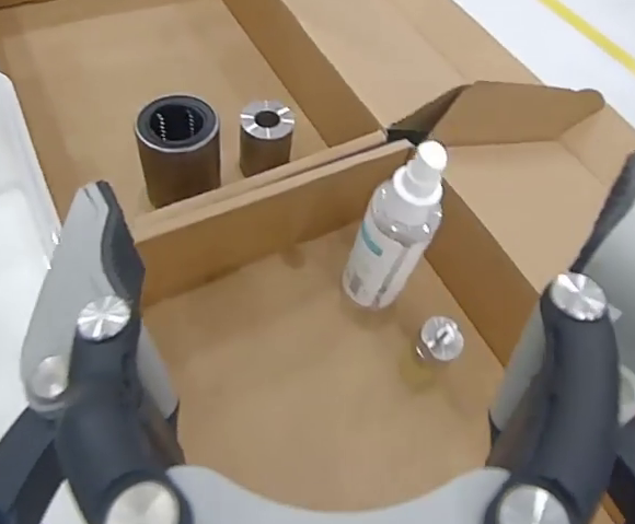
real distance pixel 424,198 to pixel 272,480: 6.8 in
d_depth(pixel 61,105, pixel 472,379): 2.4 in
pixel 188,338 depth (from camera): 13.3 in
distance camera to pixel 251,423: 12.6 in
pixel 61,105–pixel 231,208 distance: 8.0 in
